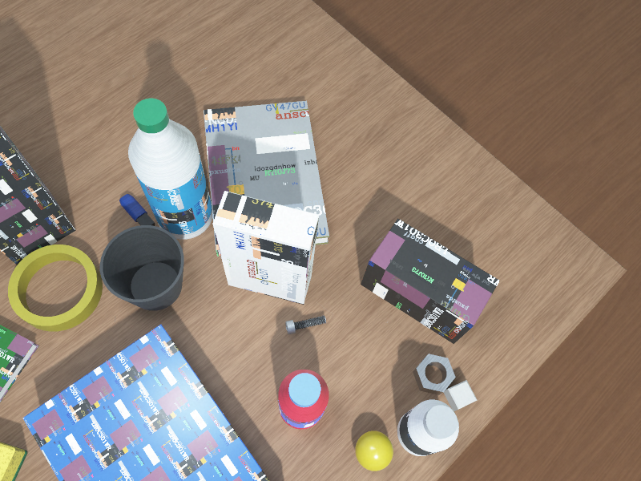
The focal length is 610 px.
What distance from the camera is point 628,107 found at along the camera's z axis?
203.3 centimetres

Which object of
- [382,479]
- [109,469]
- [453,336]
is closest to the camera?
[109,469]

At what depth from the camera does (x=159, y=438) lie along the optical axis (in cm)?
59.3

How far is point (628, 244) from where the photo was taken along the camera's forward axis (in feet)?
6.008

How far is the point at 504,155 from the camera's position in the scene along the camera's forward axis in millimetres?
1932

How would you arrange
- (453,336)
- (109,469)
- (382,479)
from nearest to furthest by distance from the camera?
1. (109,469)
2. (382,479)
3. (453,336)

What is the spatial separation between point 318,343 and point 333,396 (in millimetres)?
62

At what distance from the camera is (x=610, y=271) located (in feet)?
2.476

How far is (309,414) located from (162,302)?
20.7cm

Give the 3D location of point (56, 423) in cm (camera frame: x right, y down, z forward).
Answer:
(-25.8, 17.9, 59.3)

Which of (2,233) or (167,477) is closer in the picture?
(167,477)

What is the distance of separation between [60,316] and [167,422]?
180 mm

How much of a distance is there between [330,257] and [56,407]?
339mm

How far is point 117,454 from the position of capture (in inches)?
23.04

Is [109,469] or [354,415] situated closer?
[109,469]

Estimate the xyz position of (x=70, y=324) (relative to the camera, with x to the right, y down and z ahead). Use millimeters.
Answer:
(-280, 94, 678)

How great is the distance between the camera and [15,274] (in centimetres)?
68.5

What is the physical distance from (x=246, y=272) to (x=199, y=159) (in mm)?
131

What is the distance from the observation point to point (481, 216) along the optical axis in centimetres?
77.5

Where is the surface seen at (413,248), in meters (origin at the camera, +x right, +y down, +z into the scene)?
(0.102, 0.009, 0.661)

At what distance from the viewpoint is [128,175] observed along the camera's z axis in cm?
76.9

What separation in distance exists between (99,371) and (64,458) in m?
0.085

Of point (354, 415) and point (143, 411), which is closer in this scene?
point (143, 411)
